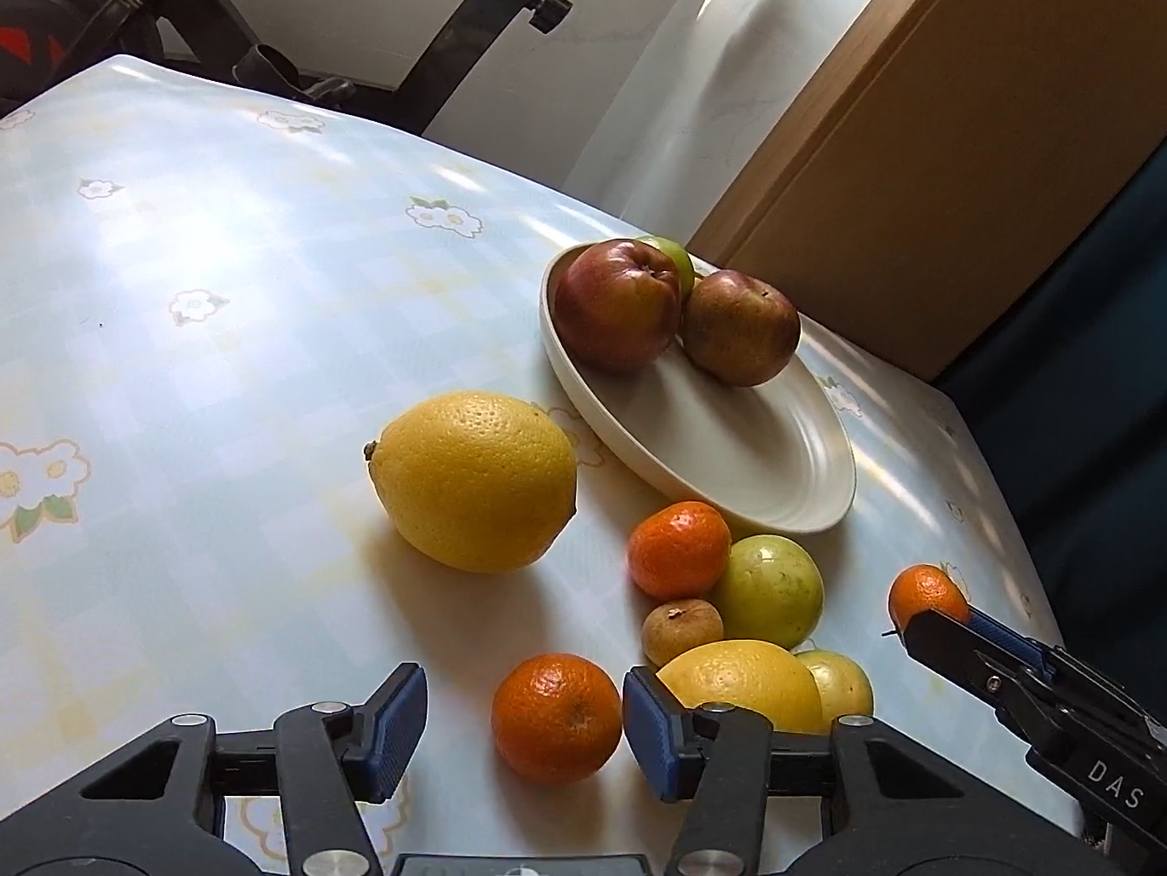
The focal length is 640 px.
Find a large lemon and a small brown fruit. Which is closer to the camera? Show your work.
Large lemon: at (475, 476), depth ≈ 17.4 cm
Small brown fruit: at (679, 626), depth ≈ 21.2 cm
Comparison: 17.4 < 21.2
Answer: large lemon
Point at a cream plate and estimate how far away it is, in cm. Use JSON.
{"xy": [764, 453], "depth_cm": 32.4}
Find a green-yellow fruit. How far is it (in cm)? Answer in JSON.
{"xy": [769, 596], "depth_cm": 22.3}
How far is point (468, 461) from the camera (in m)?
0.174
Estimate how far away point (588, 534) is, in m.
0.246
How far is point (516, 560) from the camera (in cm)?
19.3
